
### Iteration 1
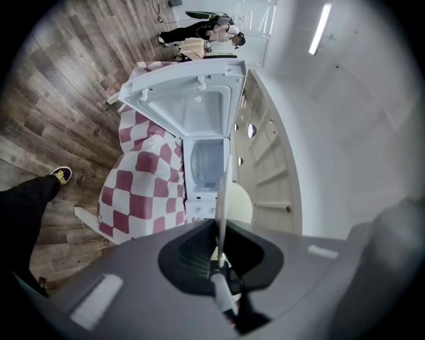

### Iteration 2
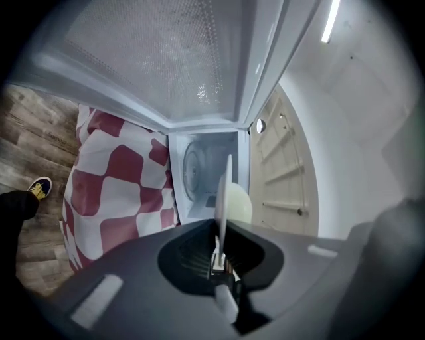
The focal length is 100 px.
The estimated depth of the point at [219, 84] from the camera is 11 centimetres.
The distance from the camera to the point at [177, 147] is 30 centimetres.
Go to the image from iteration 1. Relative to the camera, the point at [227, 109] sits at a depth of 23 centimetres.
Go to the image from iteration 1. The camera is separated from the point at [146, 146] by 29 centimetres.
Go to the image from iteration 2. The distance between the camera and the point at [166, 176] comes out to 30 centimetres.
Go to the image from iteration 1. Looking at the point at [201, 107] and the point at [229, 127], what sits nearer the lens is the point at [201, 107].
